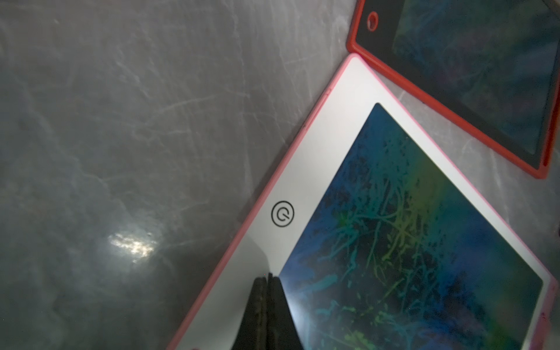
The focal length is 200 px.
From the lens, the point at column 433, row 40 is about 13 cm away.
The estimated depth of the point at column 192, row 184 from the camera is 9 cm.
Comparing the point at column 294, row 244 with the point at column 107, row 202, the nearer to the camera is the point at column 107, row 202.
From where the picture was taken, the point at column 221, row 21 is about 9 cm away.
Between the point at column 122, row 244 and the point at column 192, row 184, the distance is 4 cm.
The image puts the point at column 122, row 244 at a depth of 8 cm.
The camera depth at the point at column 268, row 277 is 9 cm.
